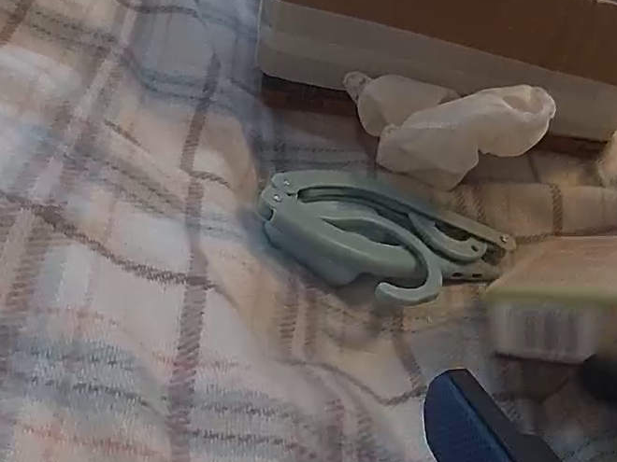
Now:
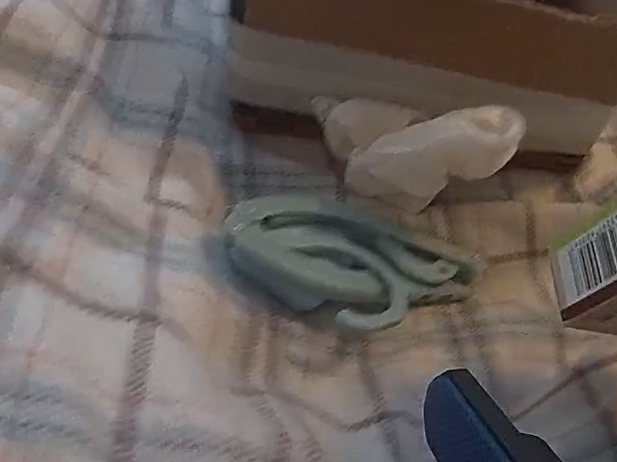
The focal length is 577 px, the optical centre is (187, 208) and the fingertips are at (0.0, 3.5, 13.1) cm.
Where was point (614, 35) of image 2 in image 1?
out of view
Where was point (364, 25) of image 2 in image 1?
[399, 1]
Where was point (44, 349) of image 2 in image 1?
[94, 310]
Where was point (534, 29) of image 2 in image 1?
[564, 11]
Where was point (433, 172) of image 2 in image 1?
[466, 149]
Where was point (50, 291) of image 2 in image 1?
[97, 252]
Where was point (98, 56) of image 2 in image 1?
[129, 28]
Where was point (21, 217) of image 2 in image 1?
[61, 179]
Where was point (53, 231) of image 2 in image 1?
[92, 195]
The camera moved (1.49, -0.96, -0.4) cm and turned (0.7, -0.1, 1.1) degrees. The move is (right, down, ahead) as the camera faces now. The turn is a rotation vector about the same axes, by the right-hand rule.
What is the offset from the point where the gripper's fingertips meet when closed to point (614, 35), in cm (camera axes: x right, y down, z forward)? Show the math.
In image 1: out of view, so can't triangulate
Depth by eye ≈ 20.2 cm
Right of the camera ≈ 19.6 cm
Down from the camera ≈ -8.0 cm
Offset = (right, down, depth) - fingertips = (19.6, -8.0, 20.2) - (0.0, 3.5, 13.1) = (19.6, -11.5, 7.1) cm
Between the fingers? no
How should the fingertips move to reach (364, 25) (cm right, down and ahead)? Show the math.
In image 1: (399, 1)
Lens distortion: too large to triangulate
Depth by eye ≈ 23.5 cm
Right of the camera ≈ 7.7 cm
Down from the camera ≈ -8.0 cm
Offset = (right, down, depth) - fingertips = (7.7, -8.0, 23.5) - (0.0, 3.5, 13.1) = (7.7, -11.5, 10.4) cm
Between the fingers? no
